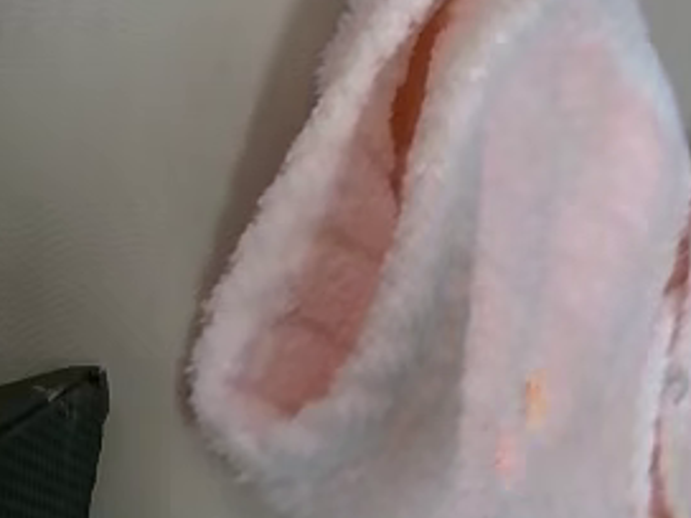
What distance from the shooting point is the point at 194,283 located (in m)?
0.111

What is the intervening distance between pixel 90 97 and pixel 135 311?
0.87 inches

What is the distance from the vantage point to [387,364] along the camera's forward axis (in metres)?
0.110

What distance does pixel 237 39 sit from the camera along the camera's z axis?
11.7 cm

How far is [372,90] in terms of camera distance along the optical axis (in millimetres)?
115

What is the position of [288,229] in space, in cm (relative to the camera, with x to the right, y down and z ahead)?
(-0.6, -0.3, 11.1)

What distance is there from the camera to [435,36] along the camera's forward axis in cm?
11.8

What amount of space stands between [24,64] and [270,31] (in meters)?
0.036

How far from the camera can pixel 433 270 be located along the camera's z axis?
0.112 meters

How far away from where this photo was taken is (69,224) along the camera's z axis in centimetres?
9.8

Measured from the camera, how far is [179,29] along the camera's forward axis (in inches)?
4.32

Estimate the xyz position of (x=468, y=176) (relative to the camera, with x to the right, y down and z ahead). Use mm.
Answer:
(14, -9, 115)

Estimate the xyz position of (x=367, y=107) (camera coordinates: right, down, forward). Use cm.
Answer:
(0.2, -1.7, 11.5)

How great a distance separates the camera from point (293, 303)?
0.112 metres
